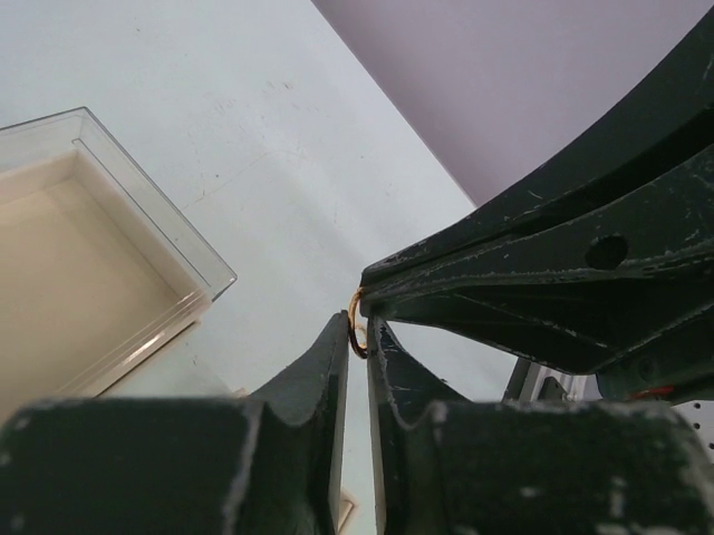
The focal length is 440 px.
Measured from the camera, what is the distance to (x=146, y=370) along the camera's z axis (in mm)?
313

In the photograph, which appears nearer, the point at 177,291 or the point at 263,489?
the point at 263,489

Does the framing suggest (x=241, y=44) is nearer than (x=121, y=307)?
No

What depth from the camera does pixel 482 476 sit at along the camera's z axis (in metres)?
0.031

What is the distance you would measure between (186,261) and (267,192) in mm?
172

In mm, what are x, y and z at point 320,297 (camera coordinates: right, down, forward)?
(-40, 26, 434)

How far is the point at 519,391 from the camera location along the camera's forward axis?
56.9 cm

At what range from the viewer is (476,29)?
610 mm

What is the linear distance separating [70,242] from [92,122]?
0.078 meters

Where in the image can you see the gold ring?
[357, 323]

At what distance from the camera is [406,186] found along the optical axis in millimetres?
591

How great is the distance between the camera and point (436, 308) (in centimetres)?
14.6

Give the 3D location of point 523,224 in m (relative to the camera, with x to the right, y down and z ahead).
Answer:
(0.045, -0.013, 0.119)

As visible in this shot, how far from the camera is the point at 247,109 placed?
18.52 inches

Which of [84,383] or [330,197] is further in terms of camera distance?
[330,197]

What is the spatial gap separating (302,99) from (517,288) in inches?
18.50

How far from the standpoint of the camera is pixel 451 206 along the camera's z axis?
2.096 feet

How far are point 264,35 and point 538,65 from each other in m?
0.369
